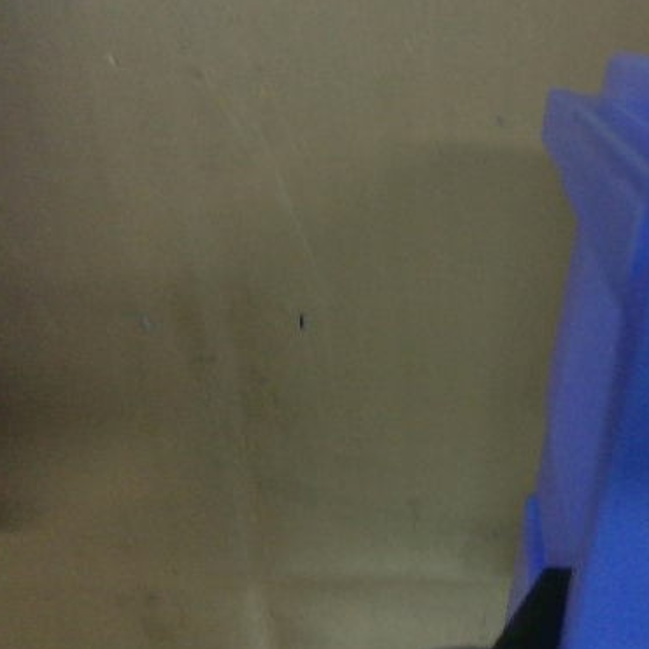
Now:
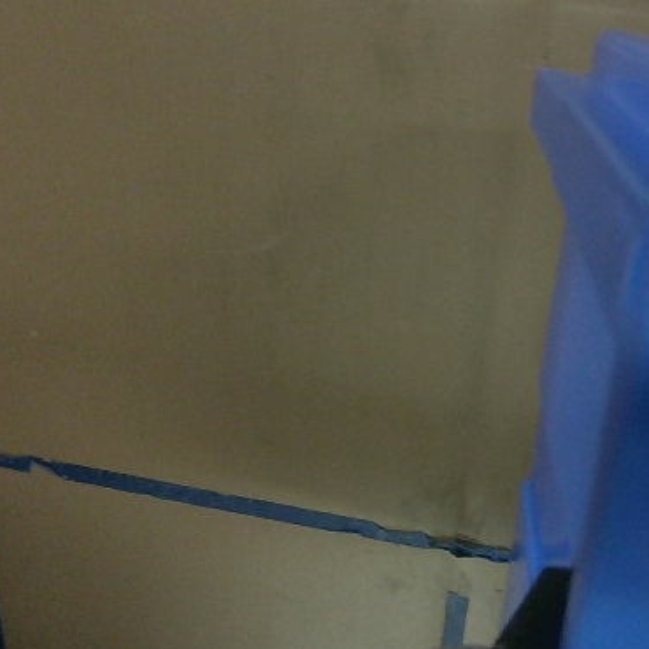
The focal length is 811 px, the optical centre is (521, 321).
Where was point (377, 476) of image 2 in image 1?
out of view
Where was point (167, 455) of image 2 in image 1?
out of view
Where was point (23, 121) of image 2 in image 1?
out of view
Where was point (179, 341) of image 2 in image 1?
out of view
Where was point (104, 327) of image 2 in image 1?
out of view
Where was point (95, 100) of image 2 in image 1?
out of view
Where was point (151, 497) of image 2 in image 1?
out of view
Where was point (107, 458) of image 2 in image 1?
out of view
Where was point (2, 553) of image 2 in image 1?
out of view
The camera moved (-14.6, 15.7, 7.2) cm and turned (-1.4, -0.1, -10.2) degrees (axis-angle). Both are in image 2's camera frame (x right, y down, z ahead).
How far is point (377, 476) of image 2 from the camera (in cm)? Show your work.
Same point in image 1: out of view, so can't triangulate
Depth ≈ 34.9 cm
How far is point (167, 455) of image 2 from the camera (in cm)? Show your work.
Same point in image 1: out of view, so can't triangulate
Depth ≈ 35.8 cm
